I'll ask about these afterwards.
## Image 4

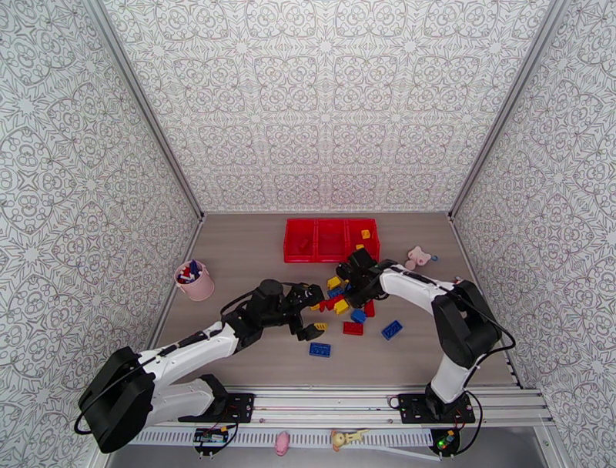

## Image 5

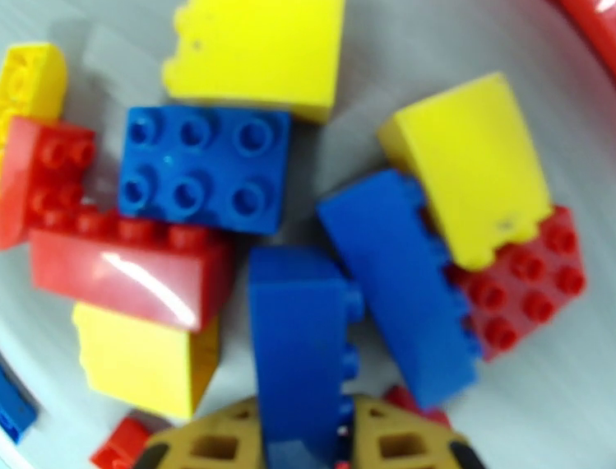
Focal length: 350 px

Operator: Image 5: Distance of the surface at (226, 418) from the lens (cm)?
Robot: 7.3 centimeters.
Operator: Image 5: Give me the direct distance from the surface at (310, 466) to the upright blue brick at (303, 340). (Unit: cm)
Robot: 3.9 centimeters.
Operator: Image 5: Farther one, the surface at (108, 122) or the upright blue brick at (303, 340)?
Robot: The surface at (108, 122).
